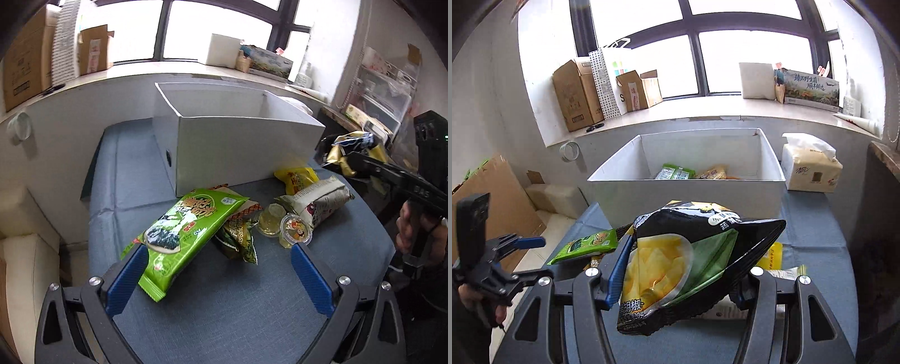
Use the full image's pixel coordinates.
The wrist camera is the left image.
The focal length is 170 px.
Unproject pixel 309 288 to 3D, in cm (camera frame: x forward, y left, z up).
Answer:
(7.8, -5.1, -5.4)

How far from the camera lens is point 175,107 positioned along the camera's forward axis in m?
0.33

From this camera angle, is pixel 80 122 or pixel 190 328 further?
pixel 80 122

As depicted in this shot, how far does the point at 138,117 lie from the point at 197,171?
1.033 feet

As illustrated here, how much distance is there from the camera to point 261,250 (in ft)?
0.68

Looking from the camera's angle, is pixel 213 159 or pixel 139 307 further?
pixel 213 159

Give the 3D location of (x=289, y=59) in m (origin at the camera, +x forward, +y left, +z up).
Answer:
(0.685, -0.378, 0.748)

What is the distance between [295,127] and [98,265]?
336mm

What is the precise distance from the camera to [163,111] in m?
0.23

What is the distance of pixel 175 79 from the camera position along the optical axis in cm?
36.3

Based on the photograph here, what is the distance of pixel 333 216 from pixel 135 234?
0.33 metres

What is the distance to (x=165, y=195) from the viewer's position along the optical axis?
24.0 cm

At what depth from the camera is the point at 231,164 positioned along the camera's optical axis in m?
0.24

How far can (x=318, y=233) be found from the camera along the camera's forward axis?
24.4 centimetres

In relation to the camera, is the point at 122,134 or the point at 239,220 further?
the point at 122,134

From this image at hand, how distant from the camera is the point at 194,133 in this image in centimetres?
17.9

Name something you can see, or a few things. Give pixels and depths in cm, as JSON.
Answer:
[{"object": "green seaweed pack", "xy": [185, 235], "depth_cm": 16.4}]

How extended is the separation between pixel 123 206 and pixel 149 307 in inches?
5.43
